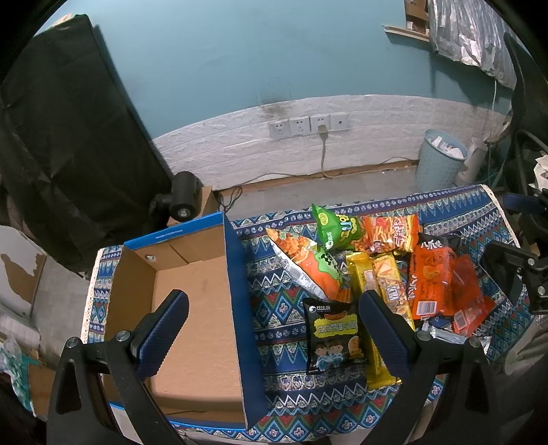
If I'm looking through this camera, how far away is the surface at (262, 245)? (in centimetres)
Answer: Somewhere near 40.9 cm.
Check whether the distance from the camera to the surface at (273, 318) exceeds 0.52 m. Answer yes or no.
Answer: No
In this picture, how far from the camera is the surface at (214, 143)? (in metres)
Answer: Depth: 0.841 m.
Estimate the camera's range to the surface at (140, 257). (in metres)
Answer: About 0.380 m.
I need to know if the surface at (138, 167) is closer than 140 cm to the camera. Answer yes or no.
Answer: Yes
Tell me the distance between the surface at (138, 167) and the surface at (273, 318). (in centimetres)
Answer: Approximately 73.9 cm.
